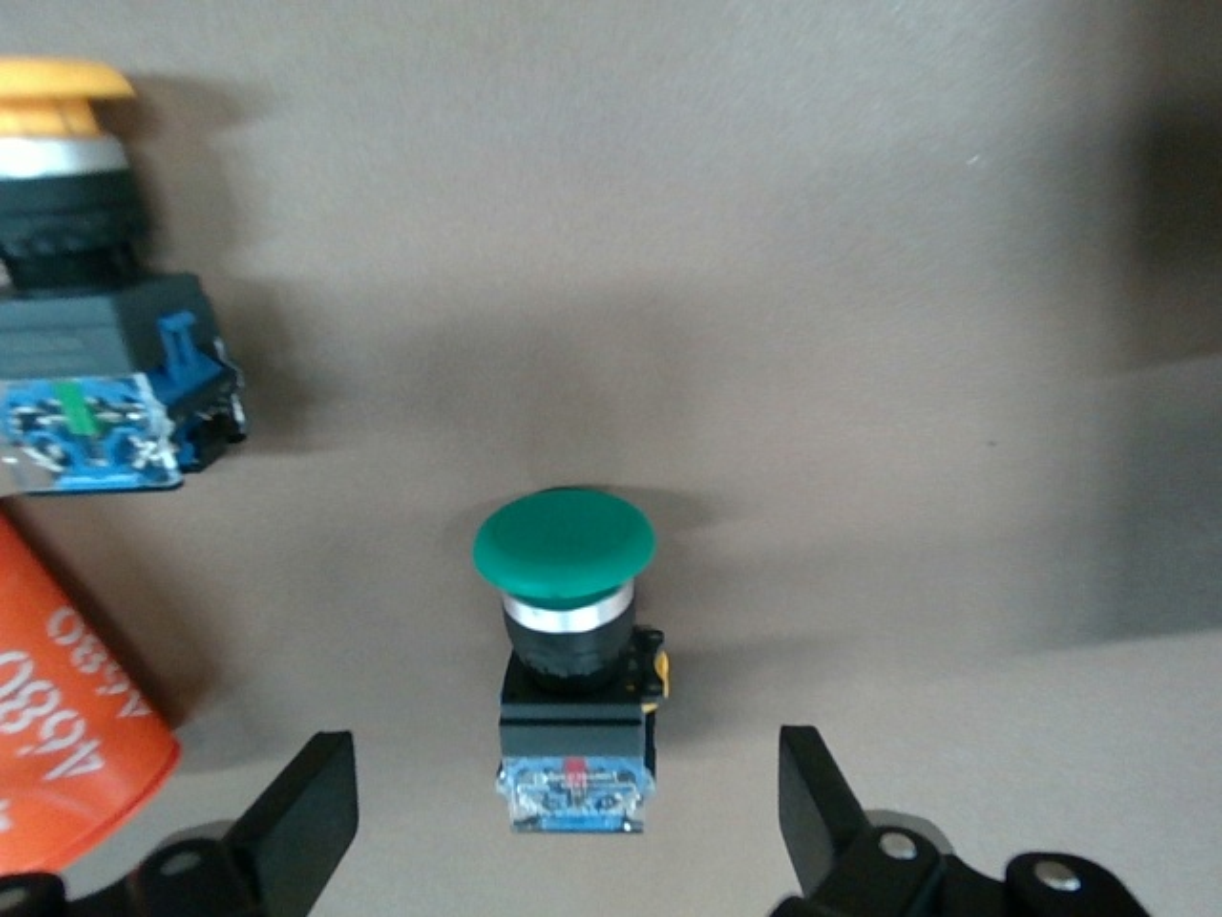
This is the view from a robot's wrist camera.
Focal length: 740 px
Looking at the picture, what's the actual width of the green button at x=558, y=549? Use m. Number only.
0.038
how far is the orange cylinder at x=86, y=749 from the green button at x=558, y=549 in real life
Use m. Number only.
0.124
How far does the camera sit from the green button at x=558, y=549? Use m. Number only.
0.154
